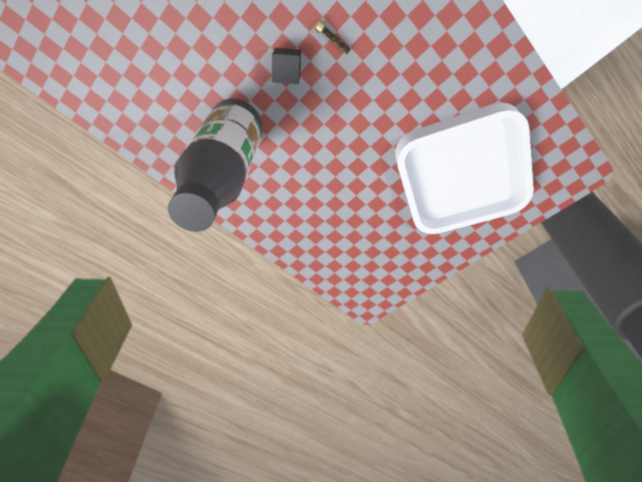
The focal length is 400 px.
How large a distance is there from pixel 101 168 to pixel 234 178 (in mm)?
1301

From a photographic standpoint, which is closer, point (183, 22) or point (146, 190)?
point (183, 22)

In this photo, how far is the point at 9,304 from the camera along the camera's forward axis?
1822 millimetres

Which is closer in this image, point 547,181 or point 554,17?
point 554,17

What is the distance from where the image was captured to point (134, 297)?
1.764 meters

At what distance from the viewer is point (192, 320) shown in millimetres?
1848

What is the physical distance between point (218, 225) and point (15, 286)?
1.011 meters

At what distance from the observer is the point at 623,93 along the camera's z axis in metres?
1.159

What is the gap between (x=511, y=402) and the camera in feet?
7.138

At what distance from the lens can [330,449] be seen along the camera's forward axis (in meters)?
2.588

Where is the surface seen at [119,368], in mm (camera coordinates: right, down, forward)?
(-1056, 666, 2102)

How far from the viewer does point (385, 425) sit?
2374mm

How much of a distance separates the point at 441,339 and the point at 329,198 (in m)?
1.636

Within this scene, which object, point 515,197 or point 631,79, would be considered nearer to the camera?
point 515,197

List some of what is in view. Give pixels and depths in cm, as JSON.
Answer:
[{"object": "cube", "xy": [286, 65], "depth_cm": 31.8}, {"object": "tray", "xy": [466, 168], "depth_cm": 38.8}, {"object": "bottle", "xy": [215, 164], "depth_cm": 27.4}, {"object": "bolt", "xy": [331, 36], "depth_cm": 31.7}]

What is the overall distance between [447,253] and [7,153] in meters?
1.523

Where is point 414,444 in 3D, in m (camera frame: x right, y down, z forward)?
(0.587, 1.272, 2.508)

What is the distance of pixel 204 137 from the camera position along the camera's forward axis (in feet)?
0.959
